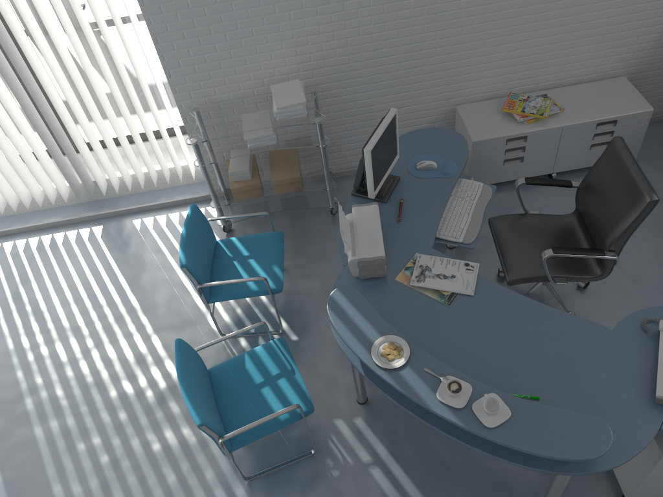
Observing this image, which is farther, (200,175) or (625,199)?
(200,175)

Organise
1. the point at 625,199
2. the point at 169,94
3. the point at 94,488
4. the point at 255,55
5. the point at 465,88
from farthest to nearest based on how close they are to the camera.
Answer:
the point at 169,94
the point at 465,88
the point at 255,55
the point at 94,488
the point at 625,199

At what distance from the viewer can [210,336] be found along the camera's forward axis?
3.63 meters

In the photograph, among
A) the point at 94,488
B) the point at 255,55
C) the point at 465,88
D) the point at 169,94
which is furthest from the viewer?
the point at 169,94

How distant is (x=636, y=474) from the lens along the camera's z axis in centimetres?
250

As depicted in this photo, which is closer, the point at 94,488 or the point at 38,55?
the point at 94,488

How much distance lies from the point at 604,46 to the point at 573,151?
742mm

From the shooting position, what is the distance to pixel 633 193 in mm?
2806

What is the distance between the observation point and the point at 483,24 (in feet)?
12.3

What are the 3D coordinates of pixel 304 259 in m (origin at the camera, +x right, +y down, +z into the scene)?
(-0.19, 0.07, 3.96)

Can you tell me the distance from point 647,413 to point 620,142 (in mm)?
1433

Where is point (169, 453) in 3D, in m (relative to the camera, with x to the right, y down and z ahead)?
(-0.88, 1.12, 3.14)

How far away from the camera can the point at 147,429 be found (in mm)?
3250

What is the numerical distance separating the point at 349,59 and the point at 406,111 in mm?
608

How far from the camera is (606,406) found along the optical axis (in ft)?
7.38

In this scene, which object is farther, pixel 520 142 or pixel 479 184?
pixel 520 142

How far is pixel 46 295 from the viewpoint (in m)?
4.02

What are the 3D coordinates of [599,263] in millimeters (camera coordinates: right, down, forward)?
(1454, 82, 3110)

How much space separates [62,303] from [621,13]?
13.9ft

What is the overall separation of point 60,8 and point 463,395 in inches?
125

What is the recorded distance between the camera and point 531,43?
3.88 m

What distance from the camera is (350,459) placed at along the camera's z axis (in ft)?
9.84

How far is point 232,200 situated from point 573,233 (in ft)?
7.27
